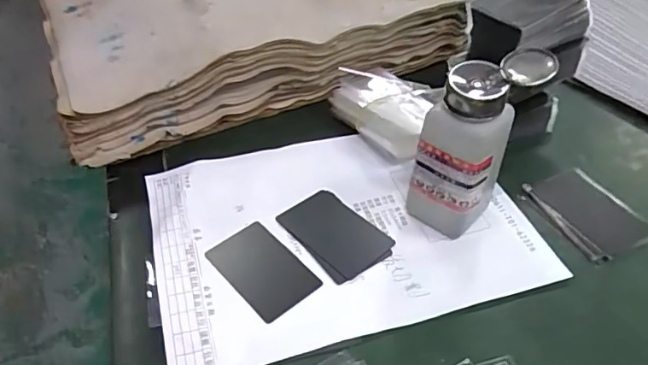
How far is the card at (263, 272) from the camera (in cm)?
39.8
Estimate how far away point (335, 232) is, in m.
0.417
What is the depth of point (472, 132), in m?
0.357
